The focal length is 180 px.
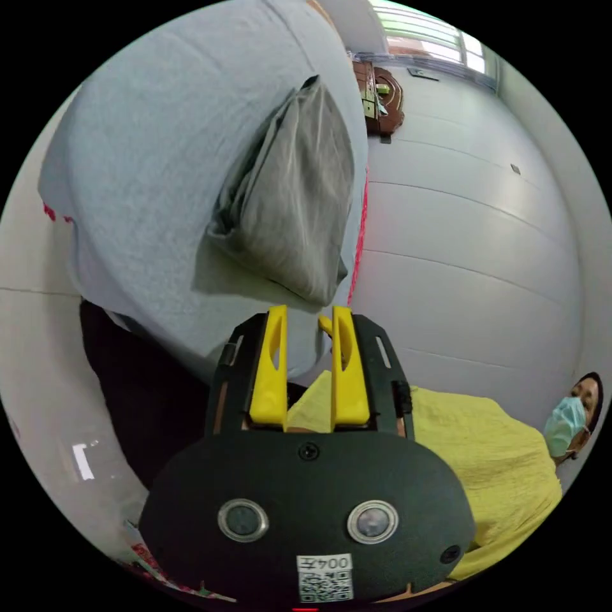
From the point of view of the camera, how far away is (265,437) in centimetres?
4.9

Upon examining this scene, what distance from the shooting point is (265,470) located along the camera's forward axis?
0.040 m

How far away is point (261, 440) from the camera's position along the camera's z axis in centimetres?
4.8

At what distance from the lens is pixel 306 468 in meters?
0.041

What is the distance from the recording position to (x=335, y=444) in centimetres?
4.7

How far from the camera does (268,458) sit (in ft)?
0.142

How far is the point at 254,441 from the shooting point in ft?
0.154

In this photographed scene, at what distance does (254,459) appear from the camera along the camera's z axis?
42mm
